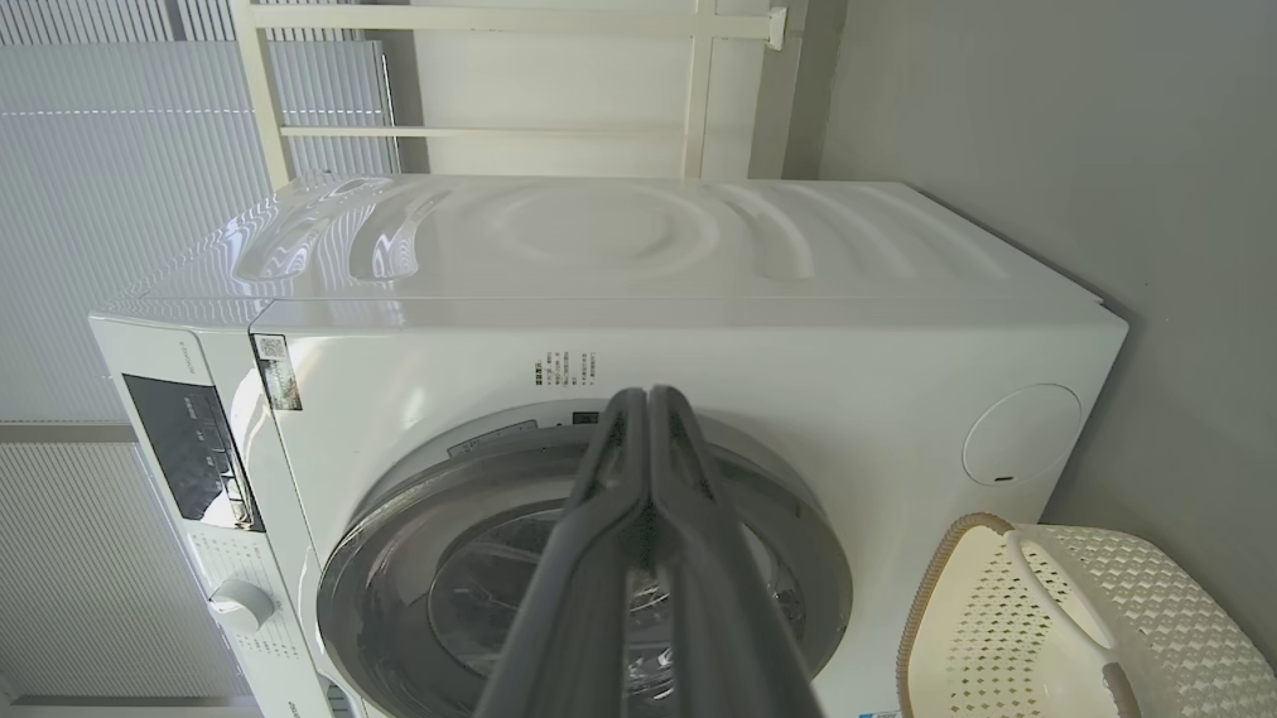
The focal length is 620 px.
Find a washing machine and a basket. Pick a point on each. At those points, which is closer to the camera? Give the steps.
Washing machine: pixel (374, 355), depth ≈ 41.3 cm
Basket: pixel (1165, 676), depth ≈ 34.3 cm
Depths: 34.3 < 41.3
Closer: basket
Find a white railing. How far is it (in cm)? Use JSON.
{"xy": [699, 24], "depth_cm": 101.8}
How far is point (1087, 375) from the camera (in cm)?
46.7
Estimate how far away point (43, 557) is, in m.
1.461
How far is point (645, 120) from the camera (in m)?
1.107
